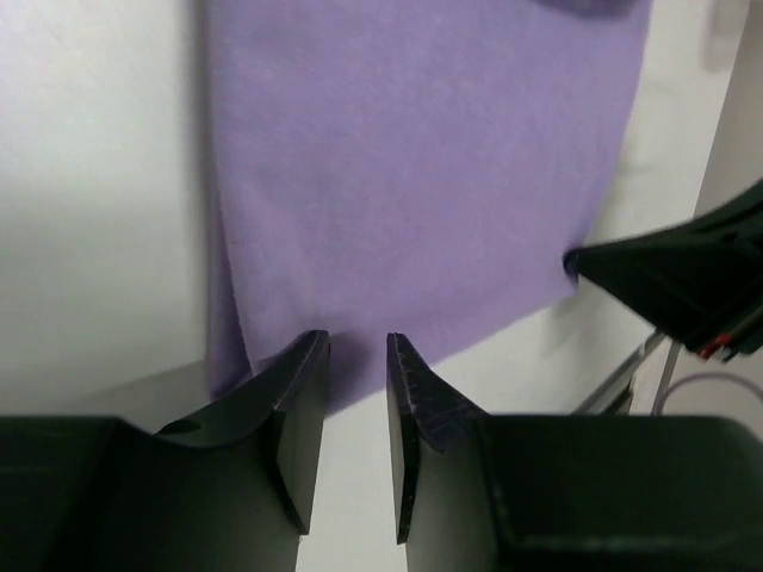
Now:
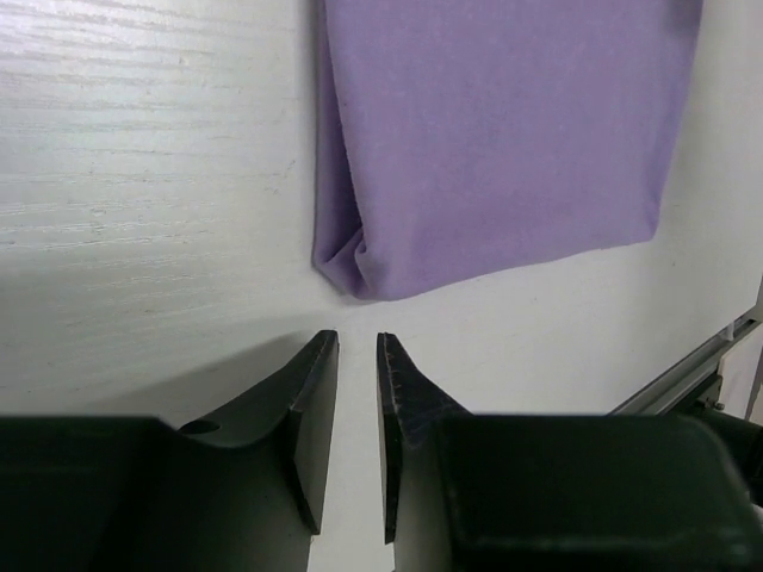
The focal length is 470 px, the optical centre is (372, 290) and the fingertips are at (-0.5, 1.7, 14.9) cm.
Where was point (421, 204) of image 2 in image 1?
[331, 316]
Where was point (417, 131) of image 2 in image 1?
[334, 245]
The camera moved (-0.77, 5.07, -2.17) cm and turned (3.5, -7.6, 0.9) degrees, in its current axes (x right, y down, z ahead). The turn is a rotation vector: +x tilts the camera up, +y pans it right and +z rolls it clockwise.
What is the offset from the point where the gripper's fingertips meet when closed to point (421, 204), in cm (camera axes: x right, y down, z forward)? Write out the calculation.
Same point in image 1: (331, 316)
Lens distortion: small
Without the rotation = (331, 316) rotated by (-3.5, 7.6, -0.9) degrees = (394, 345)
Disparity in y = 345 - 204 = 141 px
Pixels from centre = 345 - 290 = 55 px
Depth = (focal length * move down - pixels from centre * move ahead) / disparity = (470 * 5.07 - 55 * (-2.17)) / 141 = (2382.9 - (-119.35)) / 141 = 2502.25 / 141 = 17.7 cm
Right of the camera = (x - centre x) * depth / focal length = (421 - 372) * 17.7 / 470 = 1.8 cm
Down from the camera = (y - centre y) * depth / focal length = (204 - 290) * 17.7 / 470 = -3.2 cm
Offset = (right, down, depth) - fingertips = (1.8, -3.2, 17.7) - (-0.5, 1.7, 14.9) = (2.3, -4.9, 2.8) cm
Between the fingers? no
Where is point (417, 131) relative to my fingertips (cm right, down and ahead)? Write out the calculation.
Same point in image 1: (334, 245)
Lens distortion: small
Without the rotation = (334, 245) rotated by (-3.5, 7.6, -0.9) degrees = (396, 274)
Disparity in y = 274 - 131 = 143 px
Pixels from centre = 274 - 290 = -16 px
Depth = (focal length * move down - pixels from centre * move ahead) / disparity = (470 * 5.07 - (-16) * (-2.17)) / 143 = (2382.9 - 34.72) / 143 = 2348.18 / 143 = 16.4 cm
Right of the camera = (x - centre x) * depth / focal length = (417 - 372) * 16.4 / 470 = 1.6 cm
Down from the camera = (y - centre y) * depth / focal length = (131 - 290) * 16.4 / 470 = -5.5 cm
Offset = (right, down, depth) - fingertips = (1.6, -5.5, 16.4) - (-0.5, 1.7, 14.9) = (2.1, -7.2, 1.5) cm
Between the fingers? no
